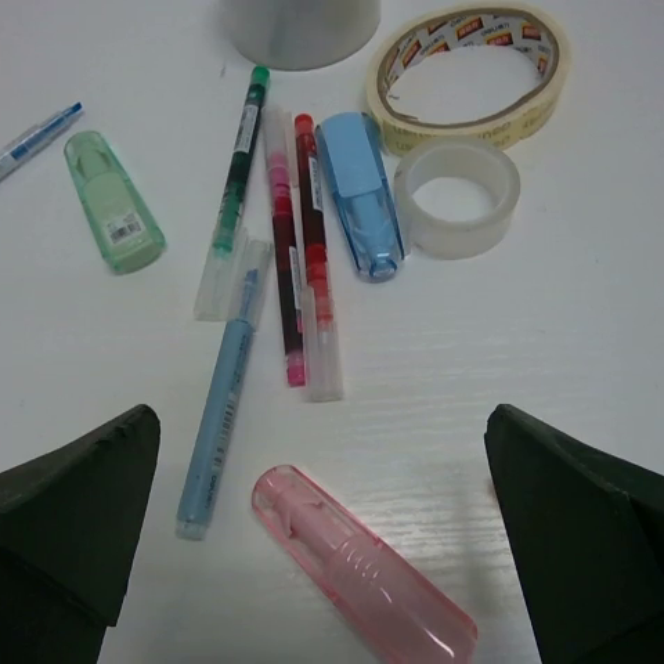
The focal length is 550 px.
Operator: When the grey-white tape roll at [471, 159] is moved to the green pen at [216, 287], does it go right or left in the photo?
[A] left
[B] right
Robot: A
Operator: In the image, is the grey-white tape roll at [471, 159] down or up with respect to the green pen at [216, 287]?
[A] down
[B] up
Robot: B
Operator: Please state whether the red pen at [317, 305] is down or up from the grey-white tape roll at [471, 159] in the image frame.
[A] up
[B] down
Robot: B
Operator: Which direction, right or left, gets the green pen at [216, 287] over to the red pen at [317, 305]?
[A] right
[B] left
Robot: A
